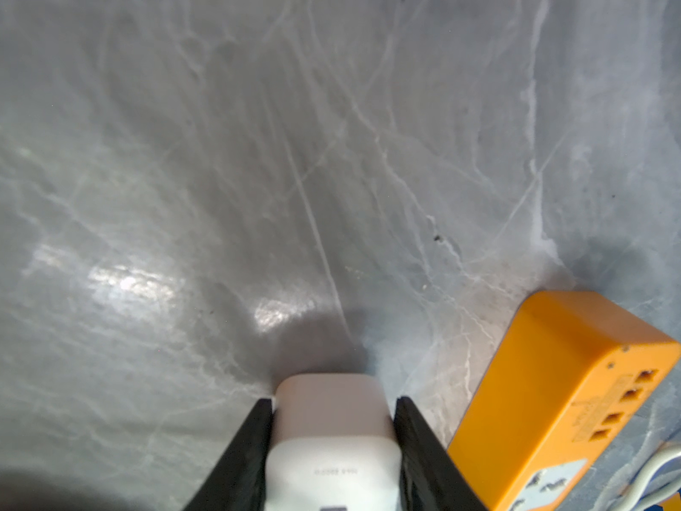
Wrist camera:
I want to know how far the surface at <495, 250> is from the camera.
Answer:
about 10.4 centimeters
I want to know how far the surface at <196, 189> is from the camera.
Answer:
about 6.8 centimeters
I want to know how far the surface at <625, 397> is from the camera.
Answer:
about 11.7 centimeters
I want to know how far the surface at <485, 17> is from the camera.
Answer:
about 7.0 centimeters
